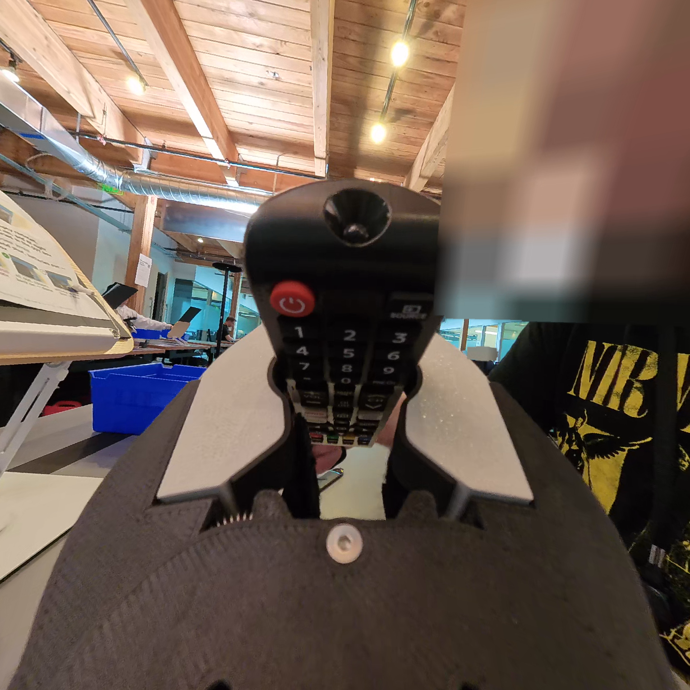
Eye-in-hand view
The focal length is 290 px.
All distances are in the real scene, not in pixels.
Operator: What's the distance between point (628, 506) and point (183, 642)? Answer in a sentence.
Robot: The estimated distance from point (183, 642) to point (628, 506) is 40.3 cm.
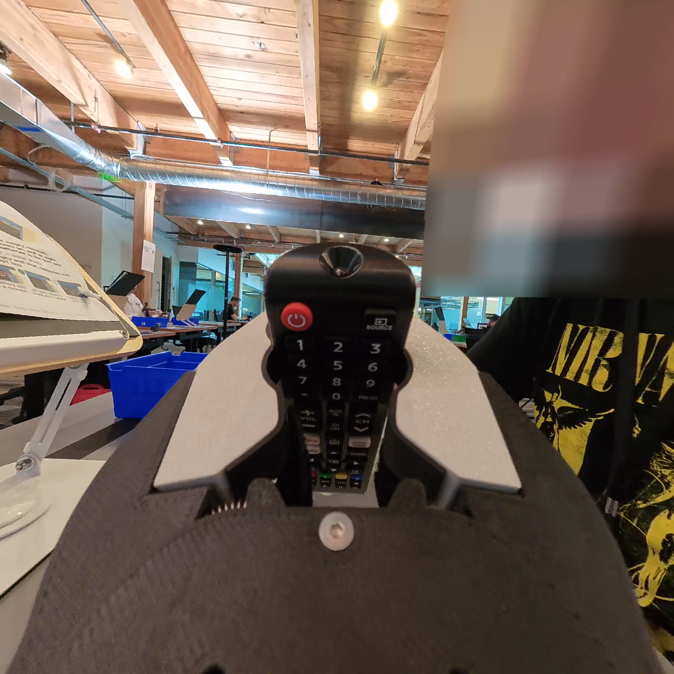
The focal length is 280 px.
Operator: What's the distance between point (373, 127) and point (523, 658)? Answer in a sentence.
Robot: The estimated distance from point (523, 658) to point (373, 127) is 447.7 cm.
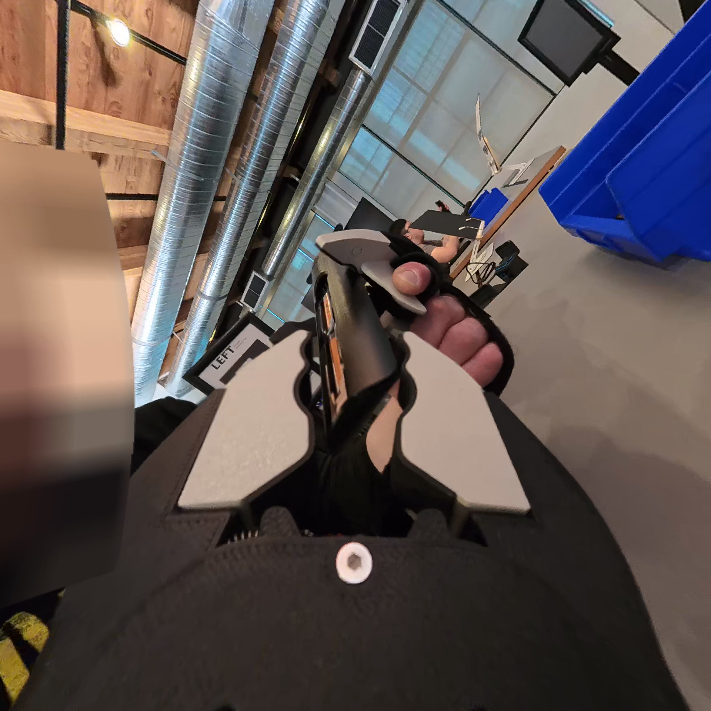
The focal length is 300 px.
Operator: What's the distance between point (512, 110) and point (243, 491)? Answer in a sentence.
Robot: The estimated distance from point (243, 491) to point (512, 110) is 546.3 cm.
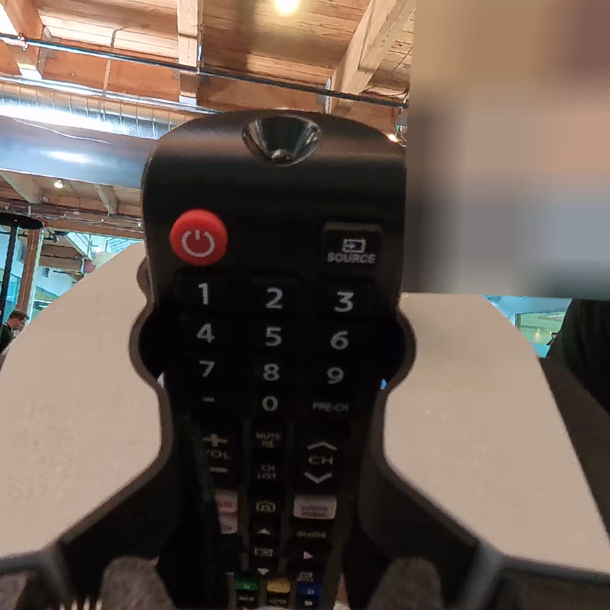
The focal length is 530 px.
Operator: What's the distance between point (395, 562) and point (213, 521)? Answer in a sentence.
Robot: The estimated distance from point (213, 521) to point (395, 562) is 6.2 cm.
